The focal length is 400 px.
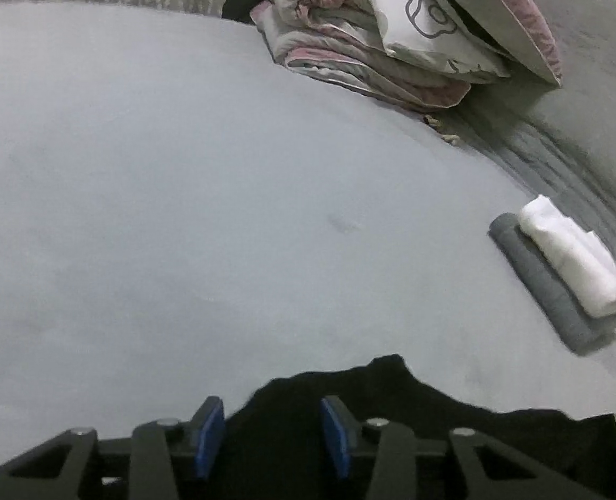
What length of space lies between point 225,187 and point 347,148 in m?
0.234

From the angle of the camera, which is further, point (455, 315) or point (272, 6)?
point (272, 6)

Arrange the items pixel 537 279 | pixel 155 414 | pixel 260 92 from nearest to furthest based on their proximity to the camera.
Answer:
pixel 155 414, pixel 537 279, pixel 260 92

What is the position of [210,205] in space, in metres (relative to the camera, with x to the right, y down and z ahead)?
(-0.071, -0.034, 0.287)

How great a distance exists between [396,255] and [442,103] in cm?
70.6

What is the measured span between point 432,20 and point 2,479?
3.031ft

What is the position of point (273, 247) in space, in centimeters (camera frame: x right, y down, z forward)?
(-2.4, -0.2, 27.6)

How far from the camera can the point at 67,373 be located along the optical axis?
147 millimetres

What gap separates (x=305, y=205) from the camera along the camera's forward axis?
1.122ft

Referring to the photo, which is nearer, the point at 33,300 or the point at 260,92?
the point at 33,300

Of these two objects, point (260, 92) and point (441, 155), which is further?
point (441, 155)

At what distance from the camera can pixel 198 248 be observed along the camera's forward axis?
0.245 metres

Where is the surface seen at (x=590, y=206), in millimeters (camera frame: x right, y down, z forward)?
(557, -108, 643)

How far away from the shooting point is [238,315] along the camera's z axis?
8.47 inches

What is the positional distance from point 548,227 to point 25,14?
1.121 meters

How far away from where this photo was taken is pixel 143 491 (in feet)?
0.199

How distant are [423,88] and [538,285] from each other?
628mm

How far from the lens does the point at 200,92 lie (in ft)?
1.581

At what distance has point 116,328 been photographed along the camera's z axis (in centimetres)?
17.7

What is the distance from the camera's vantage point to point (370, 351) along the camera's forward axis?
23.6cm

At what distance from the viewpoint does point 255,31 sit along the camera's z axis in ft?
3.800

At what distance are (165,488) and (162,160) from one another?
294mm

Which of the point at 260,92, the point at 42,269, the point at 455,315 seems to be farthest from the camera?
the point at 260,92
